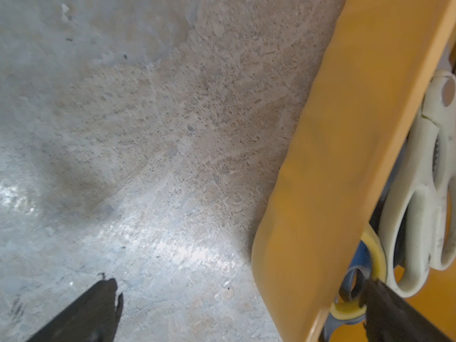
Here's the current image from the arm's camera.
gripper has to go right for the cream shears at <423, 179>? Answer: yes
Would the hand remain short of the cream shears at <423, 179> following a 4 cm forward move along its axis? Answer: yes
